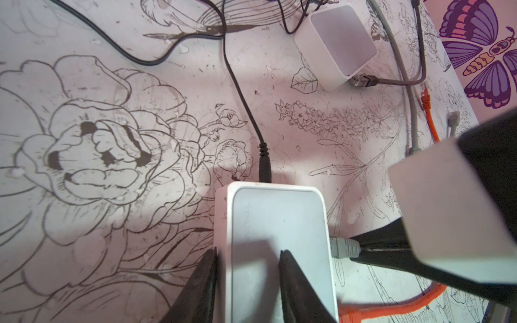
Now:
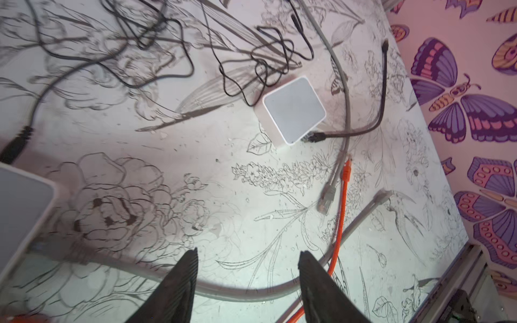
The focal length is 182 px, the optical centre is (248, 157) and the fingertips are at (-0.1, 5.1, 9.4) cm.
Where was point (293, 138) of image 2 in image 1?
[349, 70]
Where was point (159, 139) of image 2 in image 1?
[177, 53]
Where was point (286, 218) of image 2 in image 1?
[345, 176]
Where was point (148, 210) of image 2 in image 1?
[168, 147]
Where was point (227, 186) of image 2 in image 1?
[272, 127]
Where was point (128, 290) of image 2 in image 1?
[144, 267]
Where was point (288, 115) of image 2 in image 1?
[339, 43]
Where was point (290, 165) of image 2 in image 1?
[341, 112]
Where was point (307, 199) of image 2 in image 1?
[365, 154]
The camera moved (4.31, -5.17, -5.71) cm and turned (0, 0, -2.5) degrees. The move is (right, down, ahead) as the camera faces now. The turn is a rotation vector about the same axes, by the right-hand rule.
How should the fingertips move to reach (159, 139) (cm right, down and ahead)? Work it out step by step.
In image 1: (177, 53)
Lens distortion: small
Corrected for the turn = (177, 53) rotated by (0, 0, 2.5) degrees = (182, 50)
Disparity in y = 50 - 139 = -89 px
Pixels from centre = 50 - 157 = -107 px
Depth = (focal length * move down - pixels from centre * move ahead) / disparity = (182 * (-5.17) - (-107) * (-5.71)) / (-89) = (-940.94 - 610.97) / (-89) = -1551.91 / (-89) = 17.4 cm
Right of the camera = (x - centre x) * depth / focal length = (159 - 248) * 17.4 / 182 = -8.5 cm
Down from the camera = (y - centre y) * depth / focal length = (139 - 157) * 17.4 / 182 = -1.7 cm
From the fingertips = (right, down, depth) - fingertips = (-8.5, -1.7, 17.4) - (-0.1, 5.1, 9.4) = (-8.4, -6.8, 8.0) cm
Is that point where the fingertips would close? no
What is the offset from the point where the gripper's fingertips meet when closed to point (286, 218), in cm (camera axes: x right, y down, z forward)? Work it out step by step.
In image 1: (345, 176)
Lens distortion: small
Corrected for the turn = (345, 176) rotated by (0, 0, 2.5) degrees = (344, 180)
Disparity in x = 344 - 286 = 58 px
Pixels from centre = 344 - 248 = 96 px
Depth = (focal length * move right - pixels from centre * move ahead) / disparity = (182 * 4.31 - 96 * (-5.71)) / 58 = (784.42 - (-548.16)) / 58 = 1332.58 / 58 = 23.0 cm
Right of the camera: about 4.8 cm
Down from the camera: about 7.2 cm
From the fingertips = (right, down, depth) - fingertips = (4.8, 7.2, 23.0) - (-0.1, 5.1, 9.4) = (4.9, 2.1, 13.6) cm
Is that point where the fingertips would close? no
